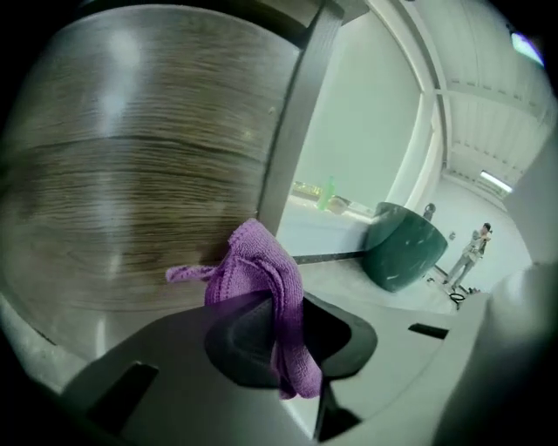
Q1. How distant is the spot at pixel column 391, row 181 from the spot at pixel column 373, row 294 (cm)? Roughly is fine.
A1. 134 cm

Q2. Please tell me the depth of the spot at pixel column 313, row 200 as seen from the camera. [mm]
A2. 925 mm

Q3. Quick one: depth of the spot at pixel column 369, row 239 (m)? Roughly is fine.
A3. 1.14 m

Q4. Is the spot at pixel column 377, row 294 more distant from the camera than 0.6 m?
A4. yep

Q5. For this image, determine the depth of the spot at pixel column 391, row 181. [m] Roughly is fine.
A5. 1.31 m

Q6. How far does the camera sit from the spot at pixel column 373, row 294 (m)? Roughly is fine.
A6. 0.84 m

